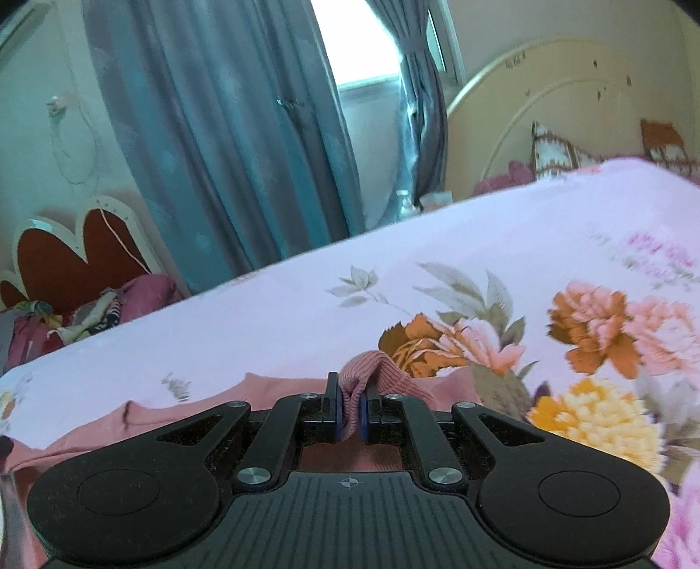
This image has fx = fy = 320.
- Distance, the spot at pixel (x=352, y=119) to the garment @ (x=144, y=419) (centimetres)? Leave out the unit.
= 113.1
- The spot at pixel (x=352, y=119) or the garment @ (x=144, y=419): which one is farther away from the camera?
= spot at pixel (x=352, y=119)
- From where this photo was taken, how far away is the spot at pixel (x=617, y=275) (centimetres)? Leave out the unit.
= 24.0
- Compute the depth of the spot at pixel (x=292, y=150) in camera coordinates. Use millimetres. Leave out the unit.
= 1045
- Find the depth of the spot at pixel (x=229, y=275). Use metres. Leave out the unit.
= 1.248
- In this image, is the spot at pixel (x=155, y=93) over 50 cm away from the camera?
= yes
